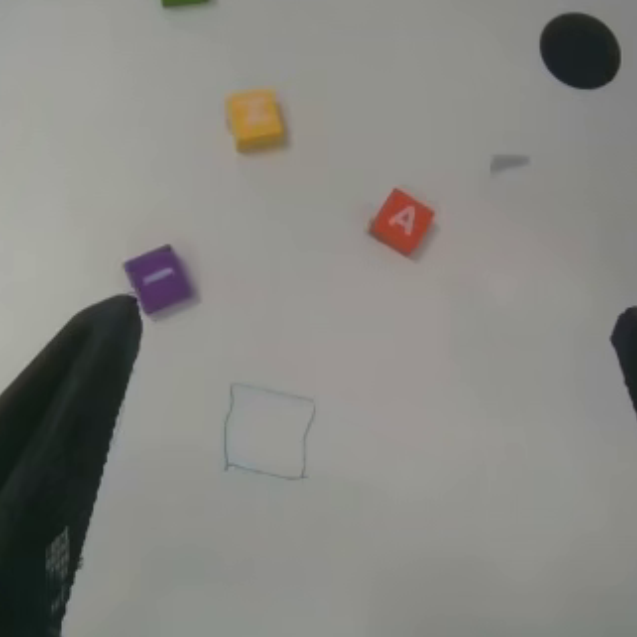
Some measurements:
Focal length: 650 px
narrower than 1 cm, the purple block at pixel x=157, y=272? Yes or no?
No.
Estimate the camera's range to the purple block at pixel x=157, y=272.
0.366 m.
